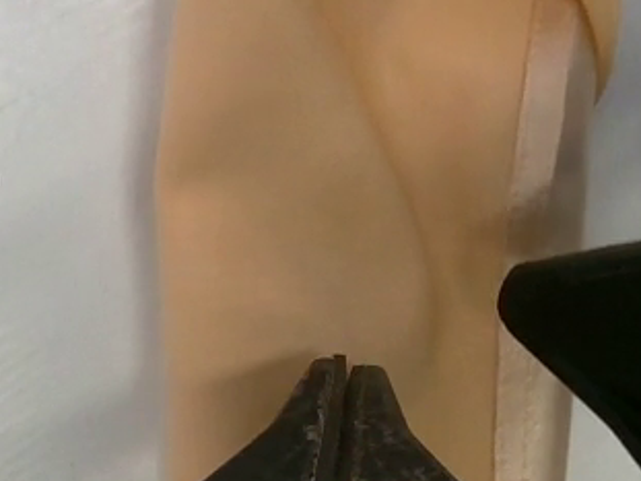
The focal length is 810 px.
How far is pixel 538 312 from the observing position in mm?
135

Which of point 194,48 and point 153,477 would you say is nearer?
point 194,48

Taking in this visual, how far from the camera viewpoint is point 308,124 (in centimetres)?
15.0

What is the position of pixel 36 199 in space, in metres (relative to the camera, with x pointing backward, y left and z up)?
(-0.152, 0.052, 0.007)

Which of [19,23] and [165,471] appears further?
[165,471]

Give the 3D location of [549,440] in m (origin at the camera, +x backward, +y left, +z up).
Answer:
(-0.173, -0.051, -0.044)

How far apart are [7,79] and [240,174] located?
43 millimetres

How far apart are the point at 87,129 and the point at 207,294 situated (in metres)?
0.037

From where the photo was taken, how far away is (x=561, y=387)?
0.173 m

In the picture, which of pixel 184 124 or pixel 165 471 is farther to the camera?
pixel 165 471

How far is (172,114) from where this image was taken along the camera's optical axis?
0.147 meters

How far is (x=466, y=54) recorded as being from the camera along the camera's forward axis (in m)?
0.158

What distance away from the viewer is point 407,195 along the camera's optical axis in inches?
6.27

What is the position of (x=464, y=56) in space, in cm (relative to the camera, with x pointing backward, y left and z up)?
(-15.8, -2.8, 3.6)

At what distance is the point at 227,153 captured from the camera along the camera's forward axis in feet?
0.483

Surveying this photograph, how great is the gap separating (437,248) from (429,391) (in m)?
0.029

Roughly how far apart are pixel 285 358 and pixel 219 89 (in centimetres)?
5.1

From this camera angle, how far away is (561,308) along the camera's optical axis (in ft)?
0.429

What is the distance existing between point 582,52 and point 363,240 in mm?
60

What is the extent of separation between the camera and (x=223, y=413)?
0.154 m

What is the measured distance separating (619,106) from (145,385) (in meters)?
0.127
